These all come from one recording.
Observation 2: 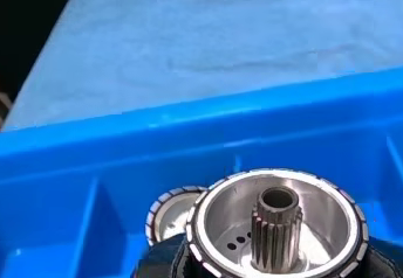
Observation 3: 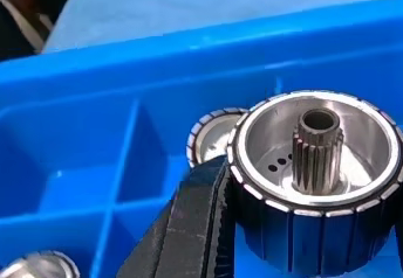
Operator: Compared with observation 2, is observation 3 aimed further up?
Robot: no
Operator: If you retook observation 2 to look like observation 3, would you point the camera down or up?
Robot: down
